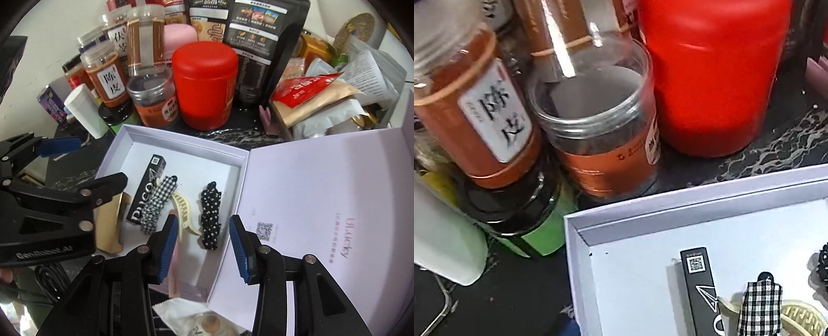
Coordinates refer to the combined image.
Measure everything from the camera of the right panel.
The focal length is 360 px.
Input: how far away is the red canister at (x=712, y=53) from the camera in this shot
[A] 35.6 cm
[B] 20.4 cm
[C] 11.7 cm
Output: B
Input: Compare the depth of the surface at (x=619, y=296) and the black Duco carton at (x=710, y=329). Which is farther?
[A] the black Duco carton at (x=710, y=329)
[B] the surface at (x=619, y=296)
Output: B
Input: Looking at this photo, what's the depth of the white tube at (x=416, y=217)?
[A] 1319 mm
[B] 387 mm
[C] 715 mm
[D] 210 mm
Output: D
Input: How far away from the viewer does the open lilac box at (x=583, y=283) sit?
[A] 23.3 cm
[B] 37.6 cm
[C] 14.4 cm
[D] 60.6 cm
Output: A
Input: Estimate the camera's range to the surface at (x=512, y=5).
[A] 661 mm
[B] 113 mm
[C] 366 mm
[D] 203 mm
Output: D
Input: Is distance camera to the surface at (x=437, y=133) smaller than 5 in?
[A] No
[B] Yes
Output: A
